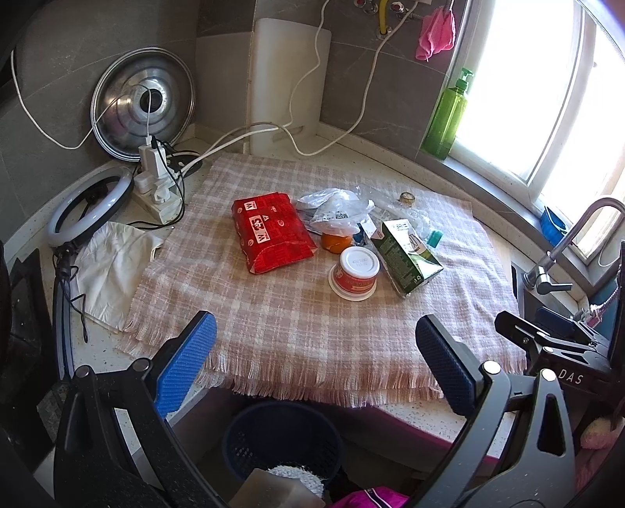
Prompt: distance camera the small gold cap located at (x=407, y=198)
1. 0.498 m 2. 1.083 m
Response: 1

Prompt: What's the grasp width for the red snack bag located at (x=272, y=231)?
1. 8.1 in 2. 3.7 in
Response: 2

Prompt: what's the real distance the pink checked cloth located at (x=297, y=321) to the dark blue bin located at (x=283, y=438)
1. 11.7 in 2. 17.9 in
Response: 2

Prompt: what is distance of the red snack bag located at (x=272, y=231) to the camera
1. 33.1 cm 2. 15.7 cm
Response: 1

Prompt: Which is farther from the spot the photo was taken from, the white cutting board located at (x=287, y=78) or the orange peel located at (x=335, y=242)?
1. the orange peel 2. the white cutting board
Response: 2

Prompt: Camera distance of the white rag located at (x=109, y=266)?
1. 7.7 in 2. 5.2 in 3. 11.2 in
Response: 3

